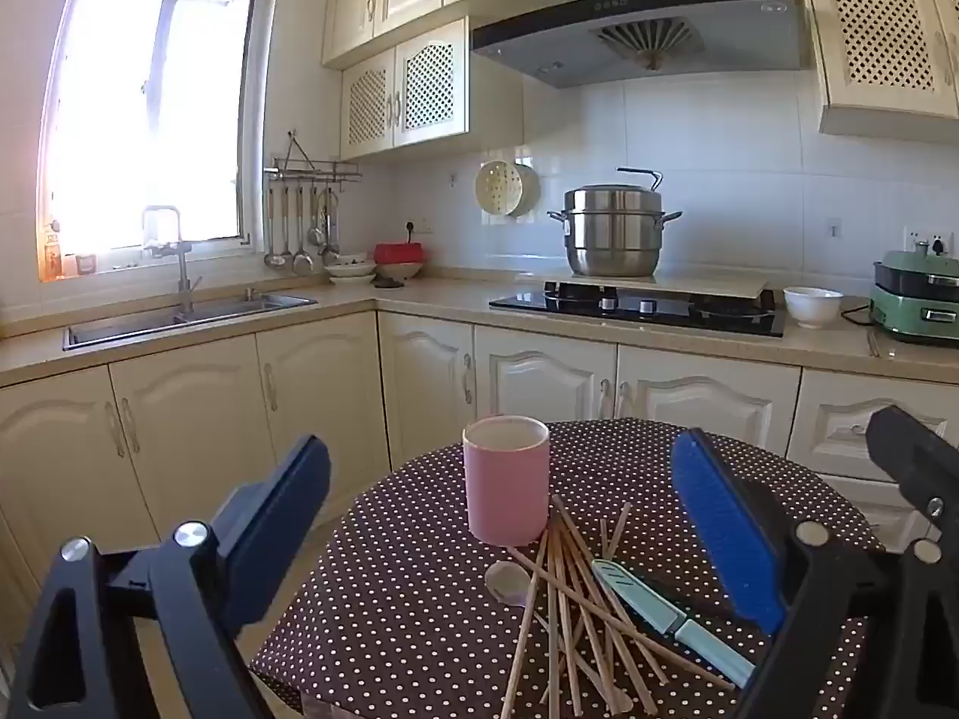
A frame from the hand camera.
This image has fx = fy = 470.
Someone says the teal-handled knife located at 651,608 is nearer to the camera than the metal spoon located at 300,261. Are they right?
yes
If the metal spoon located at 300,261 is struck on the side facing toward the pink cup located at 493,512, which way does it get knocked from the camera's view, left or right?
left
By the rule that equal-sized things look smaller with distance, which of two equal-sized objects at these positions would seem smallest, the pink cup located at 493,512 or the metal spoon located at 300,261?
the metal spoon
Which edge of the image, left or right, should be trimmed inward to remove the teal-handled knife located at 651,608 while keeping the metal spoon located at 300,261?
right
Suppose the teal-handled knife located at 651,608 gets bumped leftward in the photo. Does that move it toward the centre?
yes
